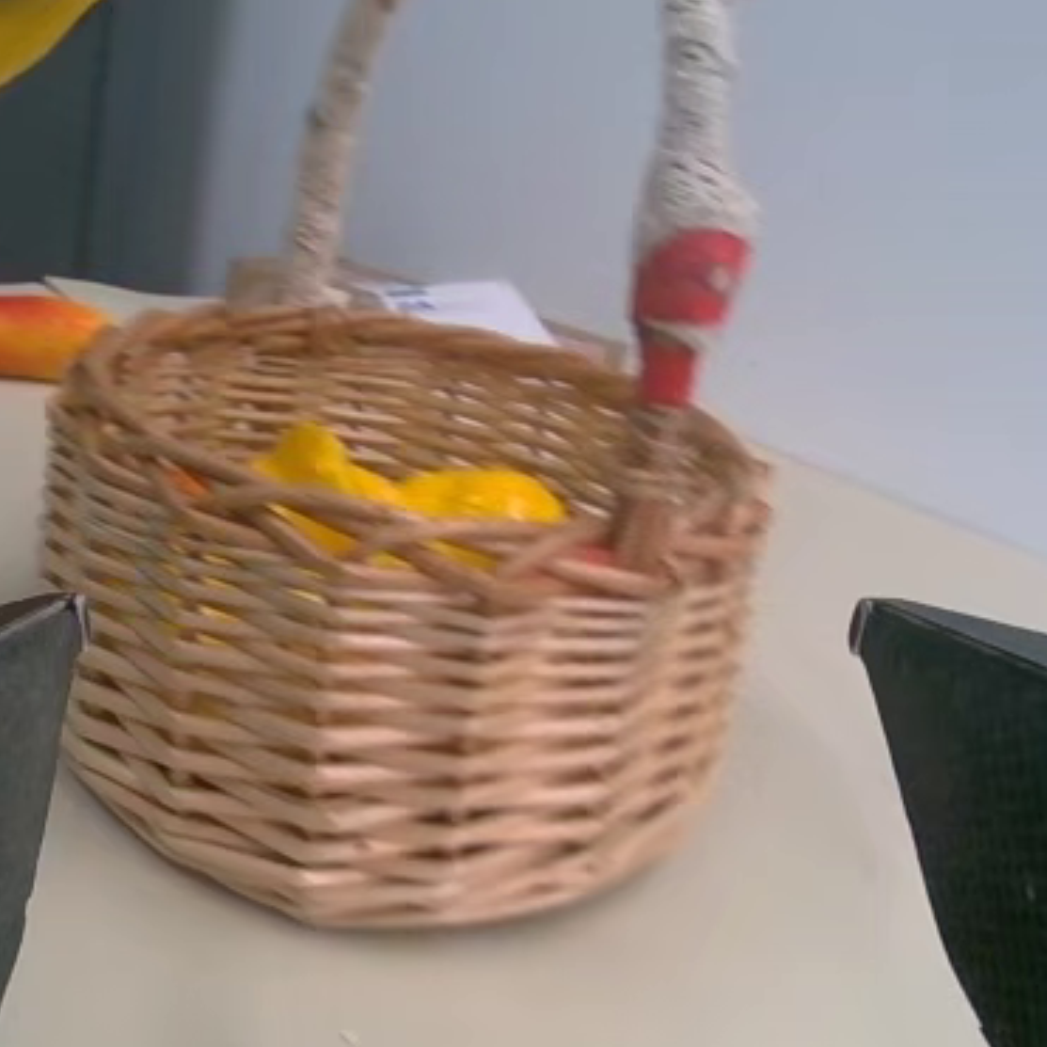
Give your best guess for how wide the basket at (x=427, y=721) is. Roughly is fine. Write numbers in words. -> Seventeen centimetres.
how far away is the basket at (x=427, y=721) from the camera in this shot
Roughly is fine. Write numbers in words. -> Twenty-two centimetres.
